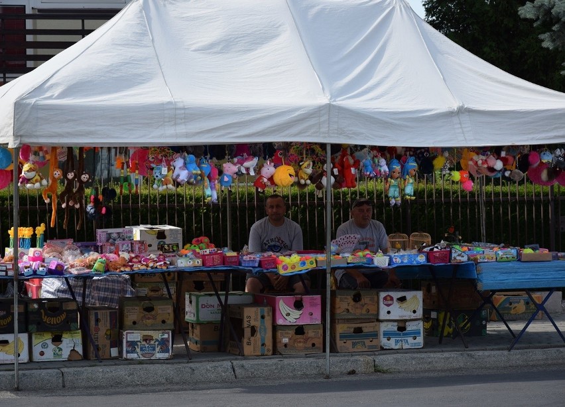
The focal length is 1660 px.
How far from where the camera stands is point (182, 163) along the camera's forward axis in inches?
624

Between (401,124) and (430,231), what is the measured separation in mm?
10517

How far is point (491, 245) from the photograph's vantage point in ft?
59.4

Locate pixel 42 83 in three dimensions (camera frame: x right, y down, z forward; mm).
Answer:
(-2011, -1001, 13890)

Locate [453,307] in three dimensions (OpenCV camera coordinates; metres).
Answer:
(1.83, 1.11, 17.75)

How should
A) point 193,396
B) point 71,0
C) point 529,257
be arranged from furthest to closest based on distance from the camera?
1. point 71,0
2. point 529,257
3. point 193,396

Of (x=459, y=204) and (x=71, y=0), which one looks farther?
(x=71, y=0)

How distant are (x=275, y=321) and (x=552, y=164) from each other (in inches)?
160

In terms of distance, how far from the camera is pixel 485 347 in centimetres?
1679

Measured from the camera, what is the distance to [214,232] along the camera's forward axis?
24.1 meters

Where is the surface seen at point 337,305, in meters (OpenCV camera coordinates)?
(0.53, 1.00, 16.14)

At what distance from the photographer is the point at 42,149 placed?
15.8 m

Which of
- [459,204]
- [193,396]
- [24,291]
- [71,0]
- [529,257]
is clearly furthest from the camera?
[71,0]

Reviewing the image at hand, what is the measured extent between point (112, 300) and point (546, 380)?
5.87m

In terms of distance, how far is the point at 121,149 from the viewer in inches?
696

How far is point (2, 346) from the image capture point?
1472cm

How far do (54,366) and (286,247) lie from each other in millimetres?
4348

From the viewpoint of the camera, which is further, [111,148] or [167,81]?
[111,148]

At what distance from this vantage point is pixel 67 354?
15318 millimetres

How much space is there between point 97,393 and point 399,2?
20.6 feet

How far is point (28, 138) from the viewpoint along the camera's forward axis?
13280 millimetres

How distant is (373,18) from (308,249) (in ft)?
24.3
